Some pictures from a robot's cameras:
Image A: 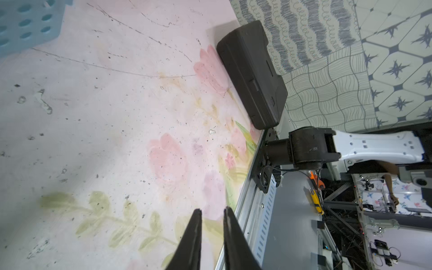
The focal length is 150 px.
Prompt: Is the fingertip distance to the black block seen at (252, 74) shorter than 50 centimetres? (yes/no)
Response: Yes

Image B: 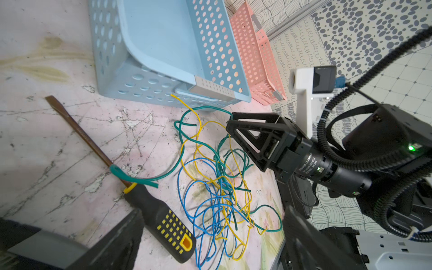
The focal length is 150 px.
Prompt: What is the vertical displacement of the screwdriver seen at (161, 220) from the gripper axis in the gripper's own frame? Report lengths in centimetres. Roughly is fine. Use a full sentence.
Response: In the wrist view, the vertical jog that puts the tool tip in line with the screwdriver seen at (161, 220) is 5 centimetres down.

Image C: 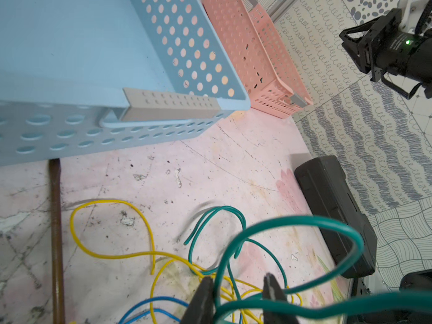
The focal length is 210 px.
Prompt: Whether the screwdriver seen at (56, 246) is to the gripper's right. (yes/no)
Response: No

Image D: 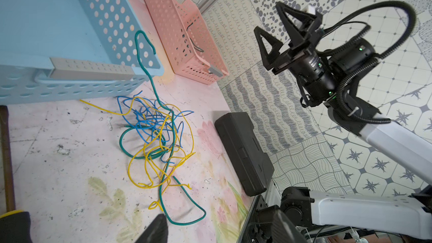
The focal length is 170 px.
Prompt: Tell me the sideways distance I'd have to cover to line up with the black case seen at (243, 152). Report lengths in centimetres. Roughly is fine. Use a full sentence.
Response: The left/right gap between the gripper fingers and the black case seen at (243, 152) measures 6 centimetres right.

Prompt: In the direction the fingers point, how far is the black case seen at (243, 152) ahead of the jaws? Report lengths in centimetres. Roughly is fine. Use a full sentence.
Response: Counting only the direction the gripper points, the black case seen at (243, 152) is ahead of the jaw tips by 33 centimetres.

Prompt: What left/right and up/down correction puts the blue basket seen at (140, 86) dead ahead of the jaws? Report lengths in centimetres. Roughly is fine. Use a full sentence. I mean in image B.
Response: The alignment correction needed for the blue basket seen at (140, 86) in the gripper's frame is 8 centimetres left and 6 centimetres up.

